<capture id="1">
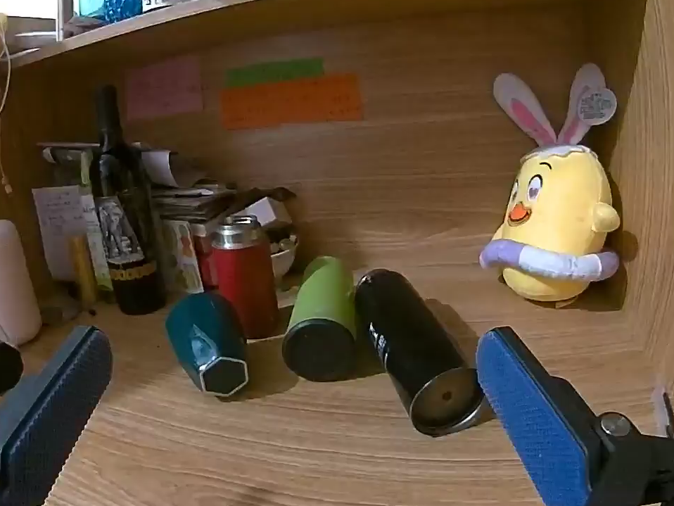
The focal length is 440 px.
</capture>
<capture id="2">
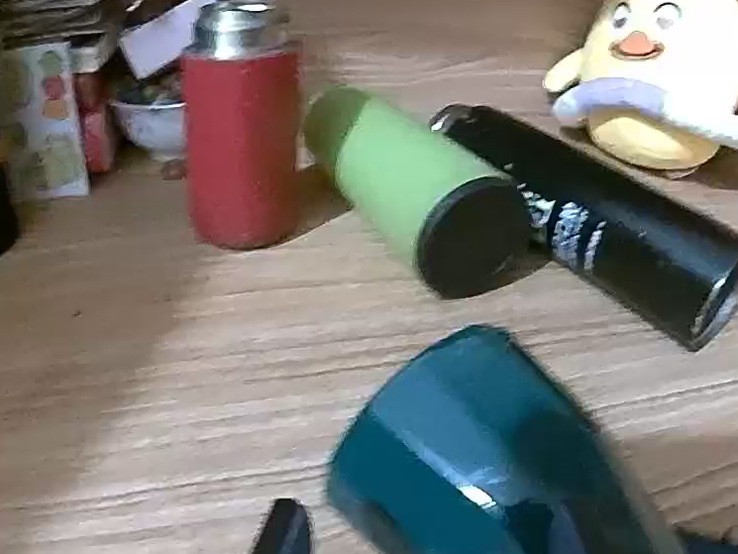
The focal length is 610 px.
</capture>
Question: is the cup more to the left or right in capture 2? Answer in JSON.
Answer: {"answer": "right"}

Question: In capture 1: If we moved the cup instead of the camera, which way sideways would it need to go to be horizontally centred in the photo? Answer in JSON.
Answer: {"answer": "right"}

